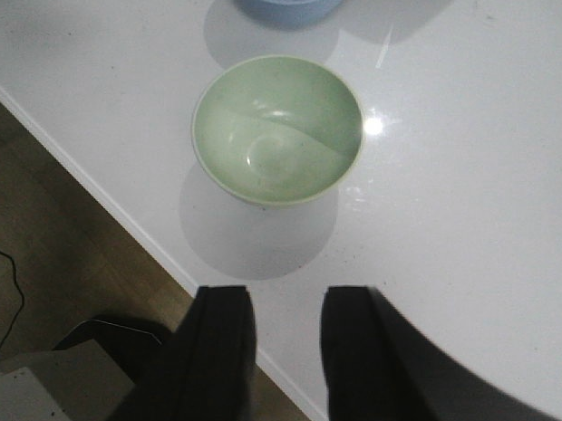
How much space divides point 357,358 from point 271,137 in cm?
33.6

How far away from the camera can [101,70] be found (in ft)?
1.41

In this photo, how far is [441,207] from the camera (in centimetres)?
38.6

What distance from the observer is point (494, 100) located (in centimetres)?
42.4

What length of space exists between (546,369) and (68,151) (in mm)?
431

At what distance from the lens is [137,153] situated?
40.1 centimetres

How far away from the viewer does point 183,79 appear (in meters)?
0.43

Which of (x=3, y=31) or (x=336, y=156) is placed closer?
(x=336, y=156)

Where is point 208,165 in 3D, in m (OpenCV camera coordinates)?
(-0.056, -0.035, 0.340)

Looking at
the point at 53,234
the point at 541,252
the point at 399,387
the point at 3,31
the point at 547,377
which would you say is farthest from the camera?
the point at 53,234

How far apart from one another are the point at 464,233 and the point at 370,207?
0.263 feet

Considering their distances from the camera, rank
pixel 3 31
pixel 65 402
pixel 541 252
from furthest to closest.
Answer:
pixel 65 402, pixel 3 31, pixel 541 252

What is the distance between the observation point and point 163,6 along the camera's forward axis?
18.04 inches

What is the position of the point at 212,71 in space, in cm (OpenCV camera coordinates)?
(-6.7, -13.5, 43.2)

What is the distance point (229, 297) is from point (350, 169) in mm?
241

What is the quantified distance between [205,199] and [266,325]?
11.9 centimetres

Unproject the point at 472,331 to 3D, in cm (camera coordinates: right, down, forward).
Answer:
(14.8, 9.4, 35.1)

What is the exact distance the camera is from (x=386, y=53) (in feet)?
1.45

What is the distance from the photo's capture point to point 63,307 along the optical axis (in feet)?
3.42

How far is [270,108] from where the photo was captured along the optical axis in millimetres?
403

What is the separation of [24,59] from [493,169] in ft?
1.49

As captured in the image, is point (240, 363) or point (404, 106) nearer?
point (240, 363)

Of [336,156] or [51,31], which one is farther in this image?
[51,31]
